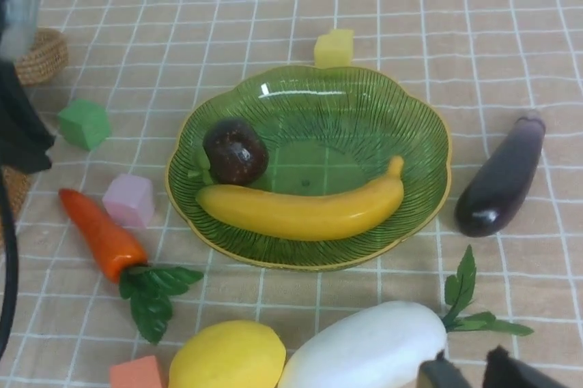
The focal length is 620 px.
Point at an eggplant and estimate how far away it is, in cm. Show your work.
Position in the image: (493, 195)
Endpoints: (485, 162), (527, 193)
Apparent size = √((527 − 485)² + (193 − 162)²) = 52 px
Real size ≈ 4.4 cm
Depth = focal length × real size ÷ apparent size = 620 × 4.4 ÷ 52 = 52.5 cm
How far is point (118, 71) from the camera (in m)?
0.721
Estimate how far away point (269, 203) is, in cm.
52.2
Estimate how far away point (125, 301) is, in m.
0.528
